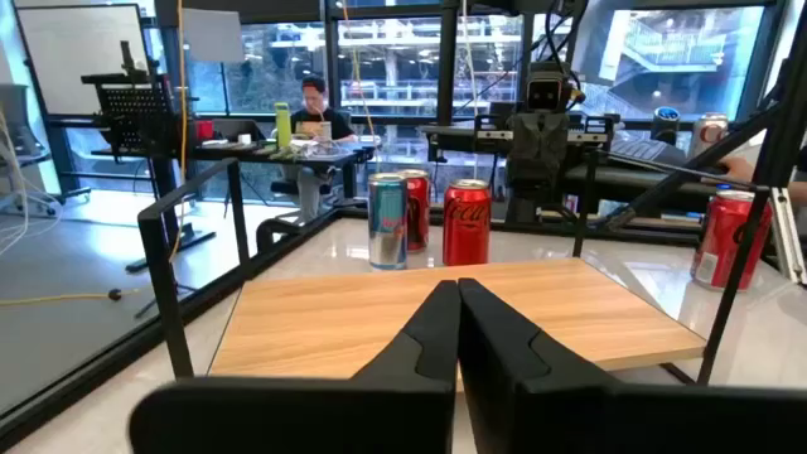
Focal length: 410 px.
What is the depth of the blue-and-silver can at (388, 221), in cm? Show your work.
Actual size ≈ 5.0 cm
Endpoints: (368, 221), (405, 221)
Size in the image = 405 - 368 = 37 px
Distance from the camera = focal length · actual size / size in the image = 410 · 5.0 / 37 = 55.4 cm
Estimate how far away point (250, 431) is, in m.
0.037
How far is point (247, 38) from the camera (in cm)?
335.4
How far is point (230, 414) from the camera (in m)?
0.036
